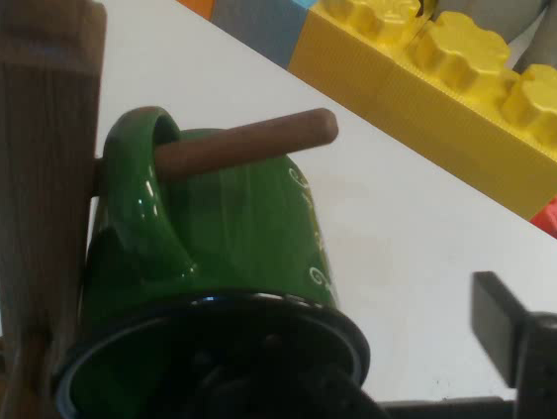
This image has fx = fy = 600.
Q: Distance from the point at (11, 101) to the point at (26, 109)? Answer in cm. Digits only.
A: 0.3
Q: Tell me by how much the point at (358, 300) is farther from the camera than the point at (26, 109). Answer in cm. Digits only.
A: 36.0
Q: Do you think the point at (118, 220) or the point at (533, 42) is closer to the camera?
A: point at (118, 220)
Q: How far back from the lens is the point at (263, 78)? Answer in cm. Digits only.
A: 60.7
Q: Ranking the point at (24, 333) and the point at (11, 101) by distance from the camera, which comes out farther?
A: point at (24, 333)
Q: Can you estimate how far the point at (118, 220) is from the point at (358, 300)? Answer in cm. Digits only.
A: 35.9
